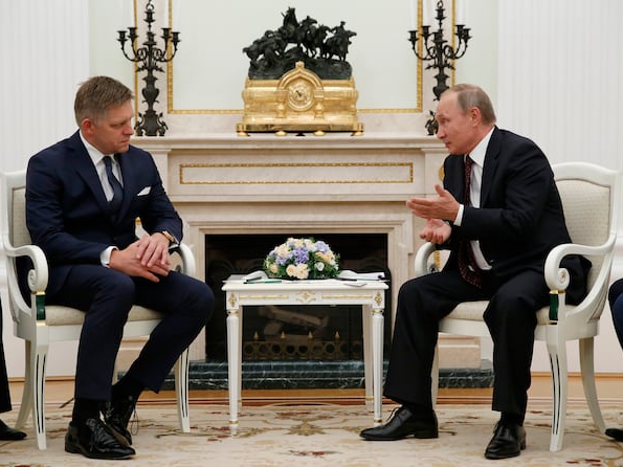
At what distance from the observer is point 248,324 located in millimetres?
6004

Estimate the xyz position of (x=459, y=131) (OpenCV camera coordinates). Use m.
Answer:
(0.56, -0.39, 4.02)

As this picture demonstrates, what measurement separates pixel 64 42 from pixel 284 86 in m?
1.23

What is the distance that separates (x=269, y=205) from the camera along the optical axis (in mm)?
5754

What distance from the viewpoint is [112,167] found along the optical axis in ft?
13.5

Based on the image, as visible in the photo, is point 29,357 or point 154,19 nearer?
point 29,357

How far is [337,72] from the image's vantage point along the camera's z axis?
18.9 ft

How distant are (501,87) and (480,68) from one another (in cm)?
17

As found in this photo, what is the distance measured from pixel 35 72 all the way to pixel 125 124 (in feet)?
6.65

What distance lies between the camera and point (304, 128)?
5.70m

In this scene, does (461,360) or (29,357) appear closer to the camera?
(29,357)

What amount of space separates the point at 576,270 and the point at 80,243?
1.82 m

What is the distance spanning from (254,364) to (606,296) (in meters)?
2.04

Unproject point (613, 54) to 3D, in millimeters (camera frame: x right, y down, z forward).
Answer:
(1635, -968, 5763)

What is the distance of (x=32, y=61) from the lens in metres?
5.77

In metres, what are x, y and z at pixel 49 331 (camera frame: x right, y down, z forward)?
(-0.94, 0.35, 3.81)

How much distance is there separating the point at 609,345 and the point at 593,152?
1049 millimetres

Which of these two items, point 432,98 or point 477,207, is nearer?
point 477,207

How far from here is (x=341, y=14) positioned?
5.89 meters

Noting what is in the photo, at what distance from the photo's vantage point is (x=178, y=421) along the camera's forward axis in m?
4.31

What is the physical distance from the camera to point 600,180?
165 inches
